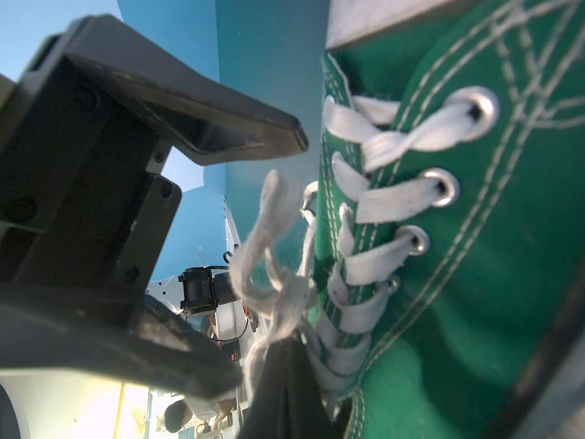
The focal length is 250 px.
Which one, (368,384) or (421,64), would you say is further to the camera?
(368,384)

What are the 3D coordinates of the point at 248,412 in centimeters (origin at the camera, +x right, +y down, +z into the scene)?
(-1.1, 4.5, 6.5)

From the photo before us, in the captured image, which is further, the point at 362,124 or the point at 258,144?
the point at 258,144

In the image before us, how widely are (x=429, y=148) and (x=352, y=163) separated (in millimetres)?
23

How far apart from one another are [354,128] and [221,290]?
52.5 centimetres

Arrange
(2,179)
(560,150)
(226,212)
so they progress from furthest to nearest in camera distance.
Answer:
1. (226,212)
2. (2,179)
3. (560,150)

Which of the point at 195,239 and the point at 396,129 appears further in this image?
the point at 195,239

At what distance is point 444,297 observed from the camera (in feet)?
0.23

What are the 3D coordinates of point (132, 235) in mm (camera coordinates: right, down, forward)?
(-71, 6, 107)

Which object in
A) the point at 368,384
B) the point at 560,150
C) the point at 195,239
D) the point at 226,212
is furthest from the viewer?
the point at 195,239

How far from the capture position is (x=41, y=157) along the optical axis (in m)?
0.07

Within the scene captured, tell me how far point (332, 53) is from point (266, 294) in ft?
0.26

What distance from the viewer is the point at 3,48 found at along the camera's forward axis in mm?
456

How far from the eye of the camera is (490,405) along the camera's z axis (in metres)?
0.07

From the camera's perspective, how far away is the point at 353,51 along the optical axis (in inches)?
2.70

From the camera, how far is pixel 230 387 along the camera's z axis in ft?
0.31

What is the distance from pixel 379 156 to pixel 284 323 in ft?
0.19

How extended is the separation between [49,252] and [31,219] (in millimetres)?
14

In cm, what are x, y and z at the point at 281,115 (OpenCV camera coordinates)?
(-0.4, -3.3, 8.1)

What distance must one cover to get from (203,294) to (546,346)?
1.738ft

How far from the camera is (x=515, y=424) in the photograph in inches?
2.52

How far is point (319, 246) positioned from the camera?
0.344 feet

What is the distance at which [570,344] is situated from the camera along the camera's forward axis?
5.2cm
